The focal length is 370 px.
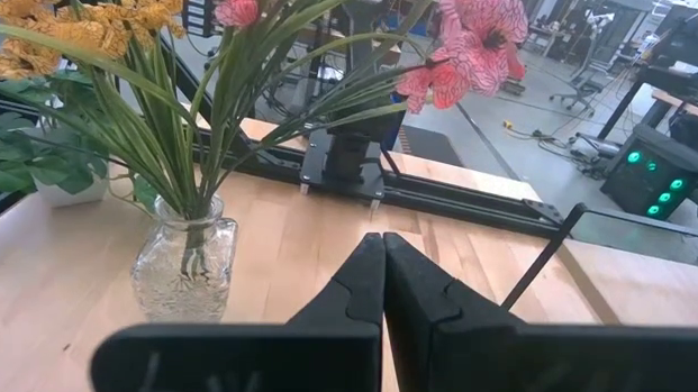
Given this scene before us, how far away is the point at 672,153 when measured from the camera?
8.451 feet

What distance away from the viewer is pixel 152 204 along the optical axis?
0.362m

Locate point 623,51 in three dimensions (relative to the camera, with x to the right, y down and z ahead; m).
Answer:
(2.802, -1.481, 3.706)

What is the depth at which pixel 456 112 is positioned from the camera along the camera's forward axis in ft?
12.486

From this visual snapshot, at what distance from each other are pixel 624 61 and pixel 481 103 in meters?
1.404

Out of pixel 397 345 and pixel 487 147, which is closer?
pixel 397 345

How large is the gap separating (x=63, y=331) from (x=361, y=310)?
33.0cm

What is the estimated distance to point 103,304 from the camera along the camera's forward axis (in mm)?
311

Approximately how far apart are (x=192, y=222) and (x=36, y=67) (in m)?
0.121

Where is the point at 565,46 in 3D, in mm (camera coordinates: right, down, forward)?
(2509, -1730, 4193)

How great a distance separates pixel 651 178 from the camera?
2.658 m

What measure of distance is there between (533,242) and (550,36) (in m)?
4.726

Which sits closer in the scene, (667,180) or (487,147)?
(667,180)

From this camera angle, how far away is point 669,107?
295.1 cm

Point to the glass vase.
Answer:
(187, 269)

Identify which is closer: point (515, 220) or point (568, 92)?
point (515, 220)

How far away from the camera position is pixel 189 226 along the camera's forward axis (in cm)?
23.8

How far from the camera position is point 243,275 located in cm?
37.6
